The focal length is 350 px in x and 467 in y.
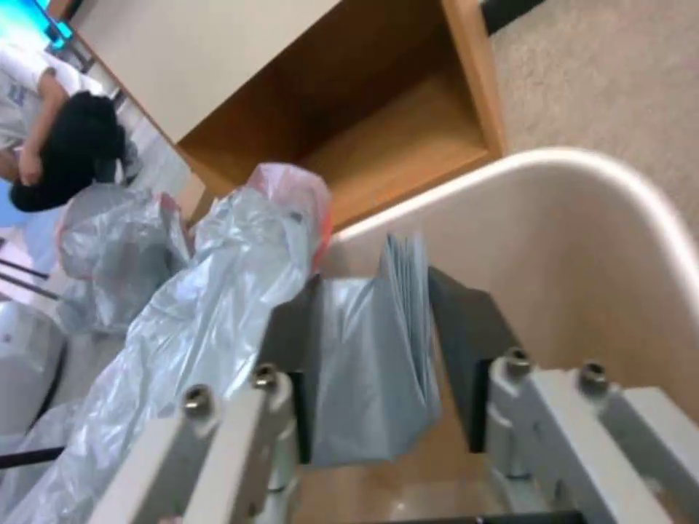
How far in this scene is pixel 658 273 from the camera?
0.132 metres

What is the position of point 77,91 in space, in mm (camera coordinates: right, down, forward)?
(-1384, -659, 1770)

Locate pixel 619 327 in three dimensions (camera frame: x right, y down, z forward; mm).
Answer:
(131, 23, 170)

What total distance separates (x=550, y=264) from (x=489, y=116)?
26.4 cm

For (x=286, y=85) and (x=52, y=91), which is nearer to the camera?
(x=286, y=85)

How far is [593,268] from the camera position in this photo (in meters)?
0.174

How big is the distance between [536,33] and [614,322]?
1.945ft

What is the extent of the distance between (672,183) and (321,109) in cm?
60.6

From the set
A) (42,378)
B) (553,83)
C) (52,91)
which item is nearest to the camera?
(553,83)

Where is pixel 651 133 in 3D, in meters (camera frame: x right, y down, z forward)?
(0.365, -0.120, 0.426)

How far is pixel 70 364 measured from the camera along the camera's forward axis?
46.41 inches

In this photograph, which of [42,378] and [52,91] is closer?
[42,378]

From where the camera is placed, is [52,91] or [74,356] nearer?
[74,356]

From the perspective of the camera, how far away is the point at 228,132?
0.581 m

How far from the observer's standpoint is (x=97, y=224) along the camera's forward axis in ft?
2.859

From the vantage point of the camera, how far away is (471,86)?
39.9 cm

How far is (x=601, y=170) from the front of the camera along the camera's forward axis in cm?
14.7

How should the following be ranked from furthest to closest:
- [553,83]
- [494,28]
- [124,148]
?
[124,148]
[494,28]
[553,83]

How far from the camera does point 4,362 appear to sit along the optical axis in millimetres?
1029

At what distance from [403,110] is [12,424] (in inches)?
50.23

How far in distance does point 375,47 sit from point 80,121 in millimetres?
1751

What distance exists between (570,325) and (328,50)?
63.2 cm

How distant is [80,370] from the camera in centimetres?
110.0
